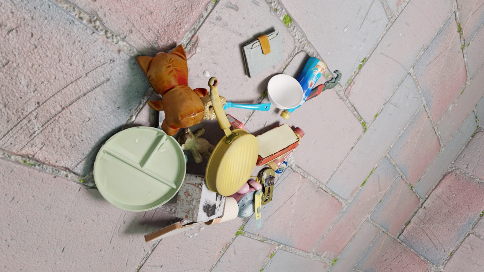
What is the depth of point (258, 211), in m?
1.246
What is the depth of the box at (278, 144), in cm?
115.0
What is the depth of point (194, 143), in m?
0.972
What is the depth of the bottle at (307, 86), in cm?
114.0
